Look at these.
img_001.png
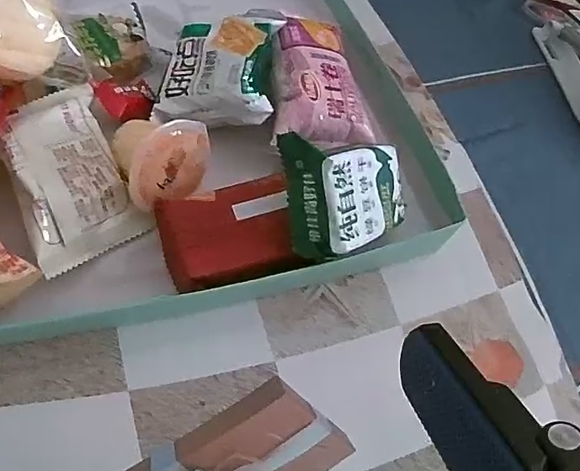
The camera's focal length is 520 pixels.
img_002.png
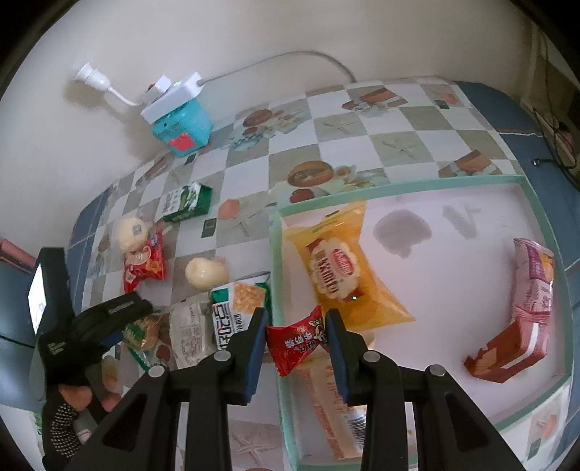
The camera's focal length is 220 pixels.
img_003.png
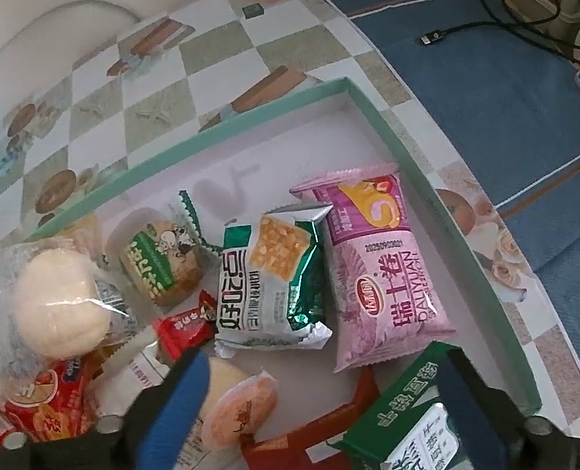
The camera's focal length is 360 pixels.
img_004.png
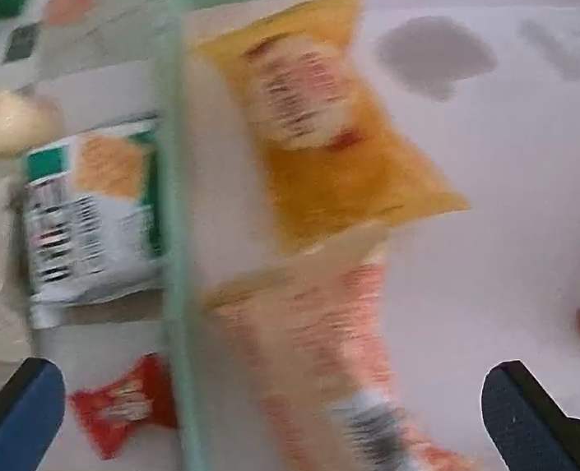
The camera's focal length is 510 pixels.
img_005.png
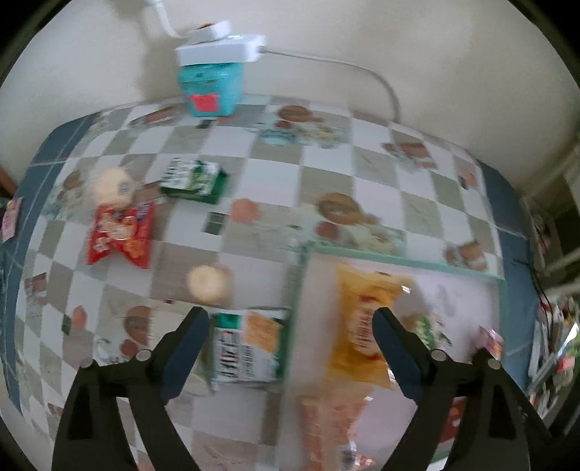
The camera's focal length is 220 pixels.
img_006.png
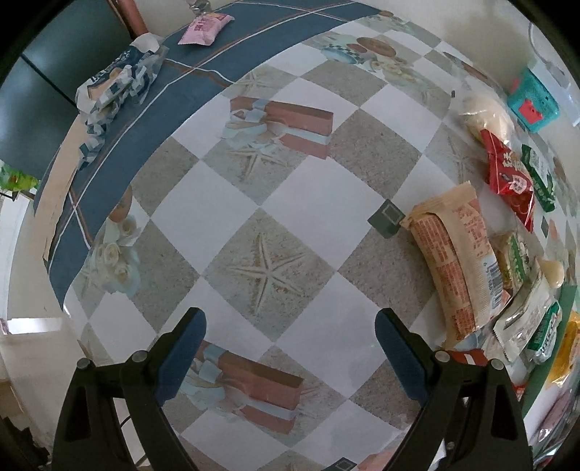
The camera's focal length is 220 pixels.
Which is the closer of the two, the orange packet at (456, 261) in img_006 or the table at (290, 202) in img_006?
the orange packet

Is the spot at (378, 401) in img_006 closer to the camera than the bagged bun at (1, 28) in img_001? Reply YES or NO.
YES

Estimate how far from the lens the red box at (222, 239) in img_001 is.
22.3cm

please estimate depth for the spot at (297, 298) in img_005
19.3cm

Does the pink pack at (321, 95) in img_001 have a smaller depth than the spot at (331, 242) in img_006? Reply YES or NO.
NO

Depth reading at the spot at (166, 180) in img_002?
33.2cm

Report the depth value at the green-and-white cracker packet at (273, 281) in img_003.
16.4cm

